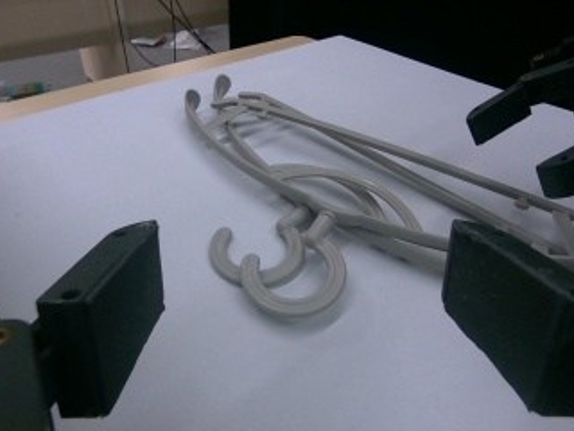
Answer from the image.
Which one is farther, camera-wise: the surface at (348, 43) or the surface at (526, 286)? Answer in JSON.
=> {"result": "surface at (348, 43)"}
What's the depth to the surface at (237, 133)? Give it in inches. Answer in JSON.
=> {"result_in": 14.8}
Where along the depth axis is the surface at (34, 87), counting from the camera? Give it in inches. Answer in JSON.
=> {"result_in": 69.0}
